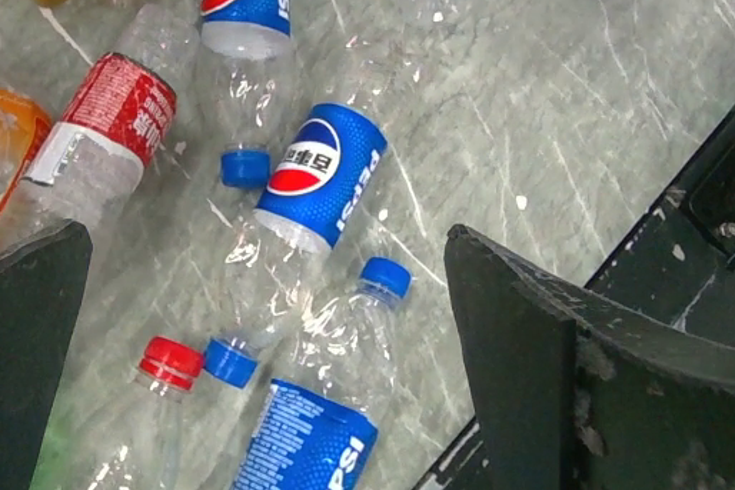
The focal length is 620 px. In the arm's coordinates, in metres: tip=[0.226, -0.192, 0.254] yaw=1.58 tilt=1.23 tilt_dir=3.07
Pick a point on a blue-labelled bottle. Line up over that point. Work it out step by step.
Blue-labelled bottle: pixel (331, 387)
Spot straight below the gripper: (193, 318)
Offset right in the picture: about 0.082 m
Offset up in the picture: about -0.039 m
Picture right, in the arm's axes = (cos(yaw), sin(yaw)) = (cos(1.58), sin(1.58)) = (-0.009, 1.000)
Picture up, in the arm's axes = (-sin(yaw), cos(yaw)) = (-1.000, -0.009)
Move = offset right * picture right + offset up * picture up = 0.082 * (-0.009, 1.000) + (-0.039) * (-1.000, -0.009) = (0.038, 0.082) m
New position = tip + move = (0.226, -0.192) + (0.038, 0.082) = (0.264, -0.110) m
Length of the move = sqrt(0.038^2 + 0.082^2) = 0.090 m
Lined up before the move (within 0.02 m)? 0.090 >= 0.02, so no
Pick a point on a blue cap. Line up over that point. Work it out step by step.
Blue cap: pixel (226, 362)
Spot straight below the gripper: (193, 318)
Offset right in the picture: about 0.017 m
Offset up in the picture: about -0.026 m
Picture right, in the arm's axes = (cos(yaw), sin(yaw)) = (cos(1.58), sin(1.58)) = (-0.009, 1.000)
Picture up, in the arm's axes = (-sin(yaw), cos(yaw)) = (-1.000, -0.009)
Move = offset right * picture right + offset up * picture up = 0.017 * (-0.009, 1.000) + (-0.026) * (-1.000, -0.009) = (0.026, 0.017) m
New position = tip + move = (0.226, -0.192) + (0.026, 0.017) = (0.252, -0.175) m
Length of the move = sqrt(0.026^2 + 0.017^2) = 0.031 m
Lined up before the move (within 0.02 m)? 0.031 >= 0.02, so no
